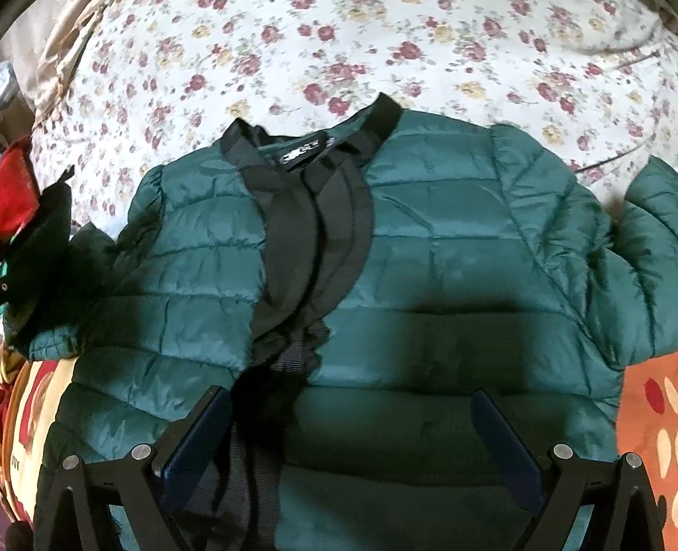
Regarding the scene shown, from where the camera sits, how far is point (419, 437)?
120 millimetres

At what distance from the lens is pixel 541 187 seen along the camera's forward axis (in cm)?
17.5

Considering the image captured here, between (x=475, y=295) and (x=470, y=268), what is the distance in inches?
0.75

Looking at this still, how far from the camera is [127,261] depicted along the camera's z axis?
0.835 ft

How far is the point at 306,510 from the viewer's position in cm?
10.1

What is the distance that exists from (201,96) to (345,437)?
39.0 centimetres

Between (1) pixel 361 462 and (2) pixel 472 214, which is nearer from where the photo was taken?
(1) pixel 361 462

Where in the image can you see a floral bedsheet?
[344,41]

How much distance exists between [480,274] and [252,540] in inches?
7.77

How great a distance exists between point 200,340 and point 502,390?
7.58 inches

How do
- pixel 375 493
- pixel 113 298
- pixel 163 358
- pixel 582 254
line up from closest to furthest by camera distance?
pixel 375 493 → pixel 582 254 → pixel 163 358 → pixel 113 298

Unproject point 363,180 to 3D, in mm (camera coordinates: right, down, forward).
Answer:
(19, -75, 220)

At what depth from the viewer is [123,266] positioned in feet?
0.82

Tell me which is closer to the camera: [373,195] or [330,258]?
[330,258]

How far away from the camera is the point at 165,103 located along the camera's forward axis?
297mm

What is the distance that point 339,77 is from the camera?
259 mm

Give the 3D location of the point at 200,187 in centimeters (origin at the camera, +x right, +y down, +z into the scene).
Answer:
(-13.5, -8.9, 25.4)

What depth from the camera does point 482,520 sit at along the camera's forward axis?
83 mm

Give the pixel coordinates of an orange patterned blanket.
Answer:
[676, 425]
